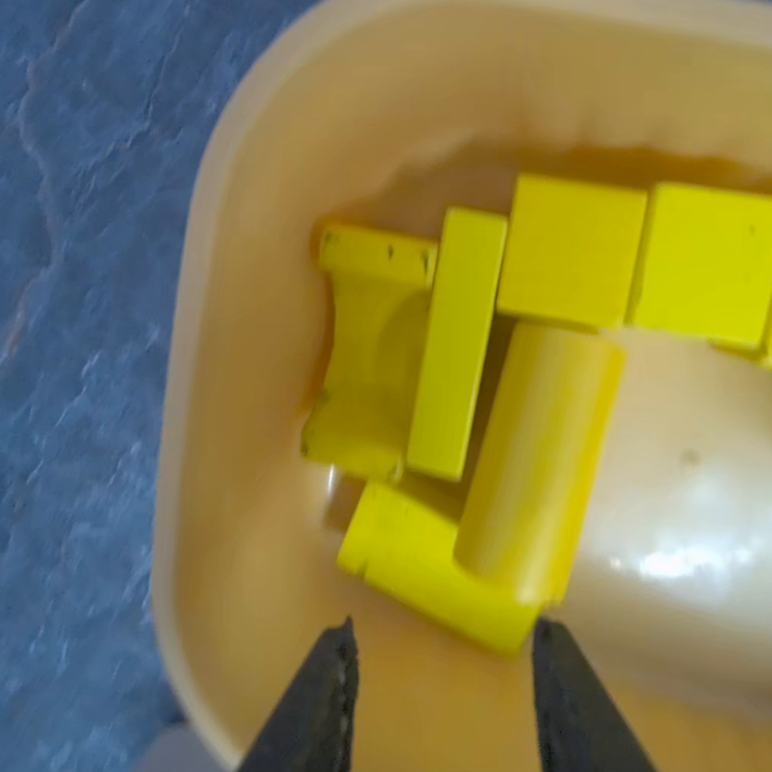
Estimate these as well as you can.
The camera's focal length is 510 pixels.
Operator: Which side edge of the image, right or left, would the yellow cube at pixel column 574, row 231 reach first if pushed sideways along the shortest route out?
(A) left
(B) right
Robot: B
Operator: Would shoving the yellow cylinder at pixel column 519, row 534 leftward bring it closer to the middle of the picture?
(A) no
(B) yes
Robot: B
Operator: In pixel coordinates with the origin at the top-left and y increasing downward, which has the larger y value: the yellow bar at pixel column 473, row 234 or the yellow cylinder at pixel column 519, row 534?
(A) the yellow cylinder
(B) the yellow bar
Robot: A
